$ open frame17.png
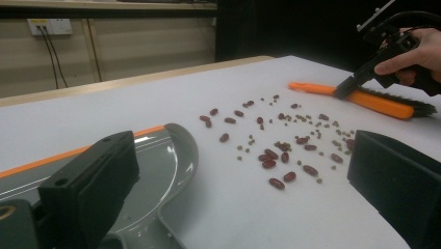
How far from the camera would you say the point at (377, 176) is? 7.7 cm
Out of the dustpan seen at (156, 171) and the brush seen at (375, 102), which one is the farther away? the brush
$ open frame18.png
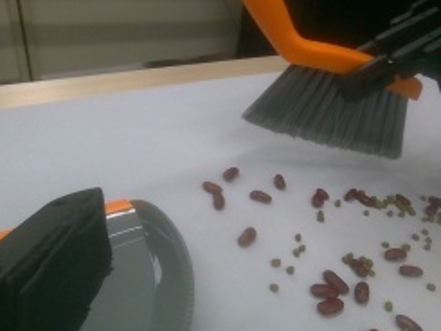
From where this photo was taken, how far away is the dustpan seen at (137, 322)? 19.4 cm
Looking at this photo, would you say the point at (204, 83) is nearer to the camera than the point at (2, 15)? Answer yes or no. yes
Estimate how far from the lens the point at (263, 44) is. 154.6 cm
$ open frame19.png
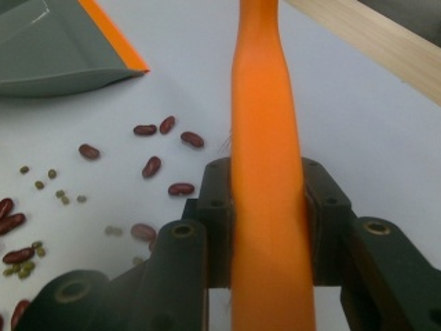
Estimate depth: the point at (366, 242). 6.2 cm
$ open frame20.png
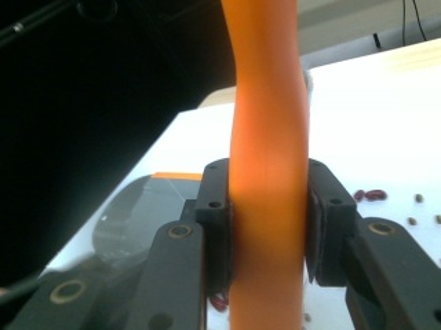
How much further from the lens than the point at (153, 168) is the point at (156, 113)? 82.1 cm
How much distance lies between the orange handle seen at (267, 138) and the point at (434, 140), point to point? 23.7 cm
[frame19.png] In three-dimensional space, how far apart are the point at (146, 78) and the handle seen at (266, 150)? 19.9 cm
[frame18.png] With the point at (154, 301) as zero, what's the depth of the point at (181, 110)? 19.0 cm
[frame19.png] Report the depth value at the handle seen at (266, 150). 7.6 cm
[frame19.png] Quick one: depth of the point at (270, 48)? 8.5 cm
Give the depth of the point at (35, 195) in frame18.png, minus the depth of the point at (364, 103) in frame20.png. -6.3 cm
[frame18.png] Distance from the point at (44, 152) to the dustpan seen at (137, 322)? 17.4 cm
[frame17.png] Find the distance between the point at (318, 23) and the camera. 102.4 cm
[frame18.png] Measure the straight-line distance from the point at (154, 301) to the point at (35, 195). 12.0 cm
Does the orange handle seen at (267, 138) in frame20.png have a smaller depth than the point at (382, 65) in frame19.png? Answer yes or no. yes
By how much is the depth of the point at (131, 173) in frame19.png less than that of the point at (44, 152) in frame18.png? 11.2 cm
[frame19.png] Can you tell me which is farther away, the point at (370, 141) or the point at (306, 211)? the point at (370, 141)
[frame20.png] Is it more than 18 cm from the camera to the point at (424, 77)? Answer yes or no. yes
